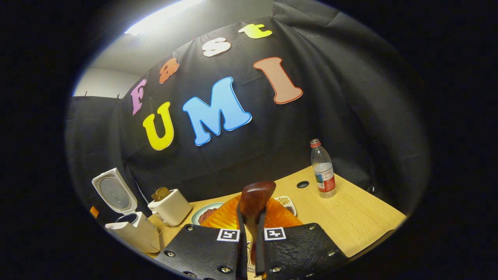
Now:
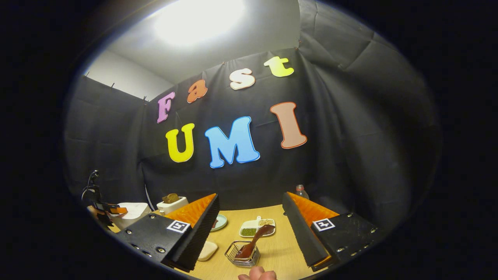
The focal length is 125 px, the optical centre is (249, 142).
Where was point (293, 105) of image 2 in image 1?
[278, 59]
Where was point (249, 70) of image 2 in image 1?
[223, 38]
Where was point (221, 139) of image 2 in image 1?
[202, 108]
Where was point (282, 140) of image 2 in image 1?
[275, 95]
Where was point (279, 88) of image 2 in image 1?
[259, 47]
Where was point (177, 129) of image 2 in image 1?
[153, 113]
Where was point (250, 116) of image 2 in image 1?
[231, 76]
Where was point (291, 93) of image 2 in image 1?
[273, 50]
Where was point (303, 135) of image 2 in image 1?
[297, 88]
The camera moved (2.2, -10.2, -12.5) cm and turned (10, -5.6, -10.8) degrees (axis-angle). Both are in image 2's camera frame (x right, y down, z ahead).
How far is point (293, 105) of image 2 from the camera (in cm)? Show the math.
Match in image 1: (278, 59)
Lens distortion: too large to triangulate
Estimated depth ~ 69.4 cm
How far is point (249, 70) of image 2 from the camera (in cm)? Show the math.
Match in image 1: (223, 38)
Lens distortion: too large to triangulate
Estimated depth ~ 83.7 cm
